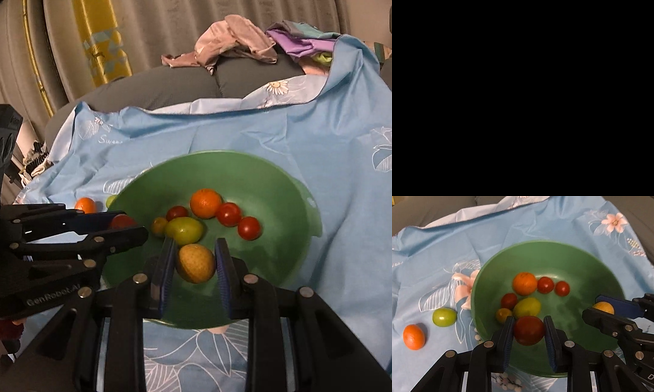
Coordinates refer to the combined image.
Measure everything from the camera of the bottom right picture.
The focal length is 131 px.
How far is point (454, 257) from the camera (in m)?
0.290
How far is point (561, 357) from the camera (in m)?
0.069
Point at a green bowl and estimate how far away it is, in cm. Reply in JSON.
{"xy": [583, 268], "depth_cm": 22.3}
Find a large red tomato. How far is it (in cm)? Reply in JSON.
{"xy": [529, 330], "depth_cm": 10.2}
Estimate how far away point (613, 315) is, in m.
0.095
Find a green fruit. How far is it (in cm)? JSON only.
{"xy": [444, 317], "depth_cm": 17.4}
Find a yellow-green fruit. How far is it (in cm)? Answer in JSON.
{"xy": [526, 307], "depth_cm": 18.9}
